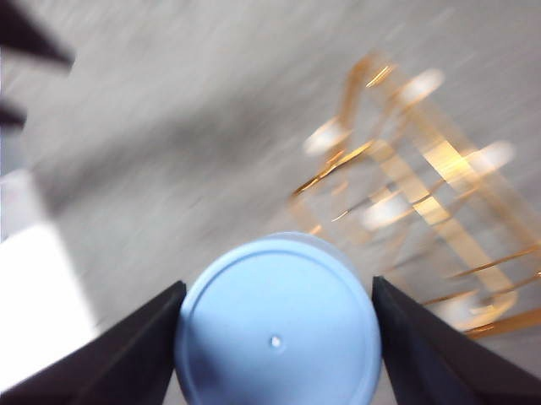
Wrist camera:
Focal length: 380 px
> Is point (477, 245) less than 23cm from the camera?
No.
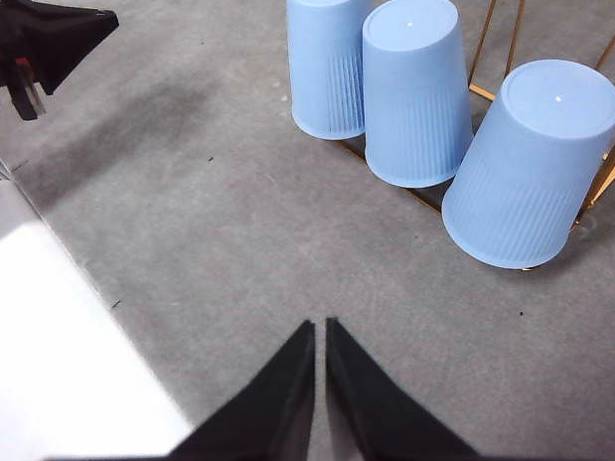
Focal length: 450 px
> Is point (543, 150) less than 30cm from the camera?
Yes.
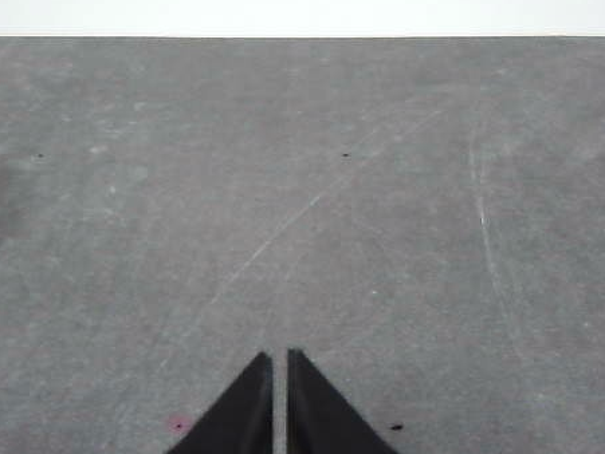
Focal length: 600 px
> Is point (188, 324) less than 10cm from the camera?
No.
